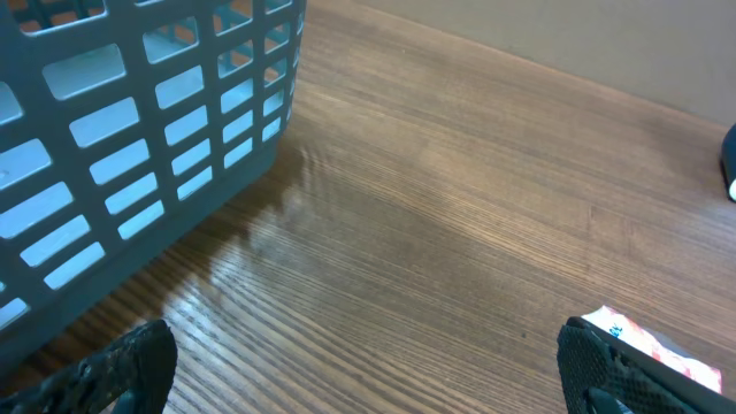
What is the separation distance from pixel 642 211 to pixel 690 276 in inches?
2.81

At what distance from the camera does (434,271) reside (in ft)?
0.888

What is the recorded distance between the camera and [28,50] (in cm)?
11.1

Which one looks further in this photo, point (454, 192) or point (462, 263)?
point (454, 192)

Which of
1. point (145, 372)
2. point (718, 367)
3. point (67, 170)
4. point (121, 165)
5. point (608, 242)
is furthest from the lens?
point (608, 242)

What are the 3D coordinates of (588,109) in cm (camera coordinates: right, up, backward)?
(27.6, 12.3, -46.6)

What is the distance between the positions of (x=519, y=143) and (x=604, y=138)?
0.117m

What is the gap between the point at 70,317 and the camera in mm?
207

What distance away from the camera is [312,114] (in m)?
0.377

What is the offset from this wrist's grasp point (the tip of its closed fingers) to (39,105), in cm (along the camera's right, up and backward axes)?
(-10.8, 6.8, -2.7)

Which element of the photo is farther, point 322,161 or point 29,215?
point 322,161

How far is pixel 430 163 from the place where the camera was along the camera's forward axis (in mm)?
351

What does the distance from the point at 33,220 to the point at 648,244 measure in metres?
0.418

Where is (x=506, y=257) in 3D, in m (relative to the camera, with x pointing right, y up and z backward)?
(0.107, -0.038, -0.289)

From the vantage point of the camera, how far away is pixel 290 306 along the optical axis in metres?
0.237

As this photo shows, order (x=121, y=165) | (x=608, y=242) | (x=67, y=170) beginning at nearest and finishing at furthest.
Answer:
1. (x=67, y=170)
2. (x=121, y=165)
3. (x=608, y=242)

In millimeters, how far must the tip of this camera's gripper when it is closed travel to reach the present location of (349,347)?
140

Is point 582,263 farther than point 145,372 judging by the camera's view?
Yes

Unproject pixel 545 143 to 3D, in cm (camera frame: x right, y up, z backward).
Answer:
(19.1, 7.0, -40.3)

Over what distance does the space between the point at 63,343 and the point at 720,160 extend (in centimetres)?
63.3

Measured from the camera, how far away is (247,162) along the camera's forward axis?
269 millimetres

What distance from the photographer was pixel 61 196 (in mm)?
157

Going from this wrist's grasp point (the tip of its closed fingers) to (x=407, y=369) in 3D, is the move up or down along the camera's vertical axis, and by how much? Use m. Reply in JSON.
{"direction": "down", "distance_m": 0.063}

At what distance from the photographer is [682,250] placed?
1.060ft

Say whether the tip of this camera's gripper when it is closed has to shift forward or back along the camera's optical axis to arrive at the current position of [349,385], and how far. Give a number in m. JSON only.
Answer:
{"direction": "forward", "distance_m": 0.116}

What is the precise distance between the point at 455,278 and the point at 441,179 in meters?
0.103

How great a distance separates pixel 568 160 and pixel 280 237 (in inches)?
12.01
